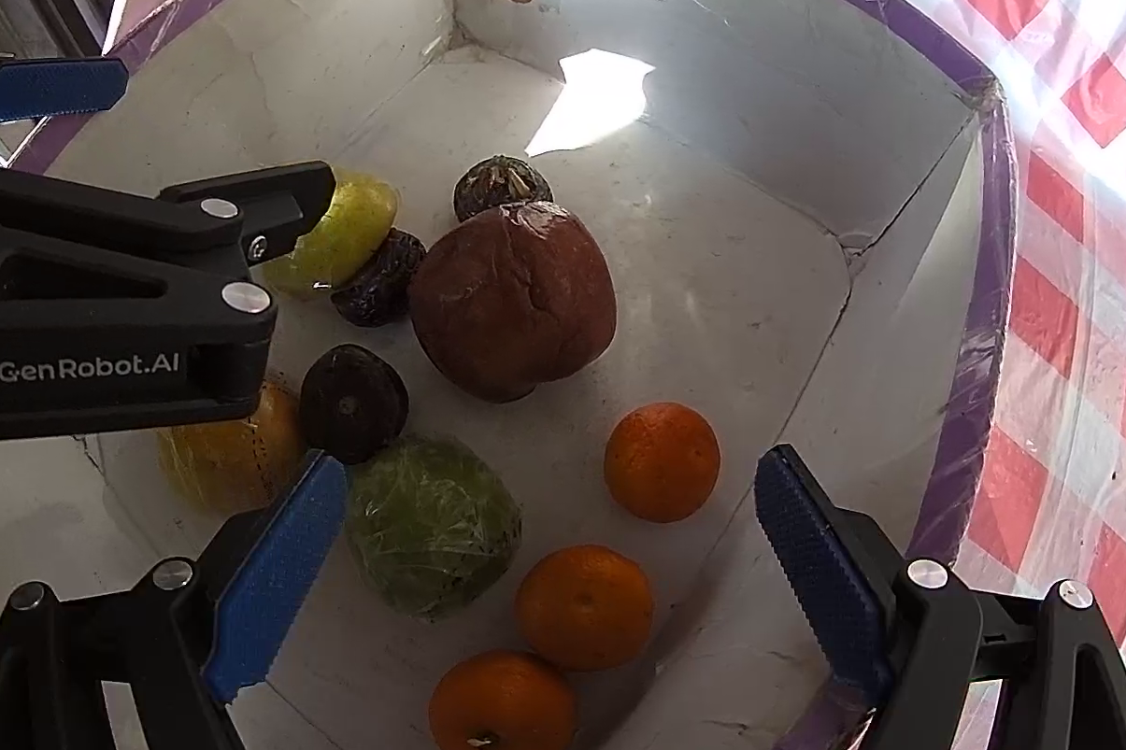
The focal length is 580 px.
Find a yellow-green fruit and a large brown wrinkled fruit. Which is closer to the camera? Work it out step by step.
Yellow-green fruit: at (354, 226), depth ≈ 20.2 cm
Large brown wrinkled fruit: at (510, 297), depth ≈ 16.6 cm
Depths: 16.6 < 20.2
Closer to the camera: large brown wrinkled fruit
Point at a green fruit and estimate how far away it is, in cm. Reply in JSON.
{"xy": [433, 521], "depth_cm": 16.0}
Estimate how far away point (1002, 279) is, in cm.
10.3
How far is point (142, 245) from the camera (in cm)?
7.3
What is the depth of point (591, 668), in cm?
15.1
